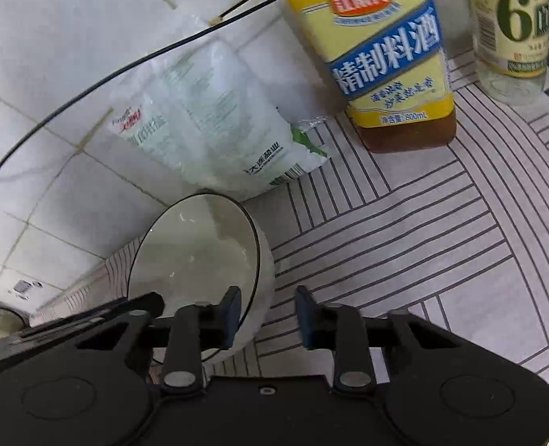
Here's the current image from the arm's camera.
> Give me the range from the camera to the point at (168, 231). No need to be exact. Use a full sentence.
The point at (168, 231) sits 20 cm from the camera.
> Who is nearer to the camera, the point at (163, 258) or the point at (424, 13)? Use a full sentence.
Comparing how far the point at (163, 258) and the point at (424, 13) are from the camera, the nearer is the point at (424, 13).
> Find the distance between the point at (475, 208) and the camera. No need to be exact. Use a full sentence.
The distance from the camera to the point at (475, 208) is 15 cm.
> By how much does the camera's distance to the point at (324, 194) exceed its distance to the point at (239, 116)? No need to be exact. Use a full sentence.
The point at (324, 194) sits deeper in the scene than the point at (239, 116), by 3 cm.
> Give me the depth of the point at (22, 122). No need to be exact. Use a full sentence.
The camera depth at the point at (22, 122) is 19 cm.
